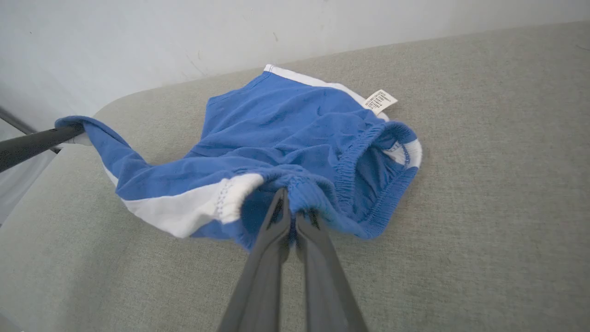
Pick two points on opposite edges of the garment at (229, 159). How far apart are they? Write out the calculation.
Real size ≈ 29.0 cm
Endpoints: (105, 171), (419, 142)
Apparent size = √((419 − 105)² + (171 − 142)²) = 315 px
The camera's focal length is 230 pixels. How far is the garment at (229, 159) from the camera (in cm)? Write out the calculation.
Distance from the camera = focal length × real size ÷ apparent size = 230 × 29.0 ÷ 315 = 21.2 cm
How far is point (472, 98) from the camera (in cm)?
21.3
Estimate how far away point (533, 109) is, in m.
0.186
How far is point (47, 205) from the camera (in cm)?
40.1
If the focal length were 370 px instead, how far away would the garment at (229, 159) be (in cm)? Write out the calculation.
Distance from the camera = focal length × real size ÷ apparent size = 370 × 29.0 ÷ 315 = 34.1 cm
